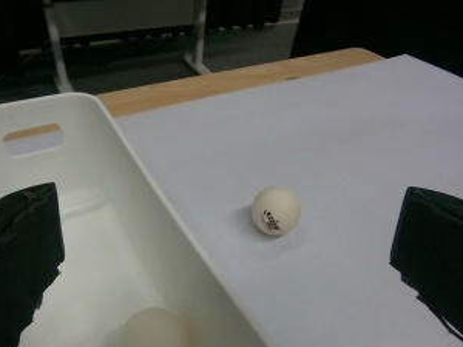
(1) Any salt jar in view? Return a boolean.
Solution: False
(2) Find the distance between the loose ball at [275, 210] and the camera. Report lengths in centimetres. Reply in plain English. If something is missing from the image, reply "n/a".
Solution: The depth at the loose ball at [275, 210] is 26 cm.
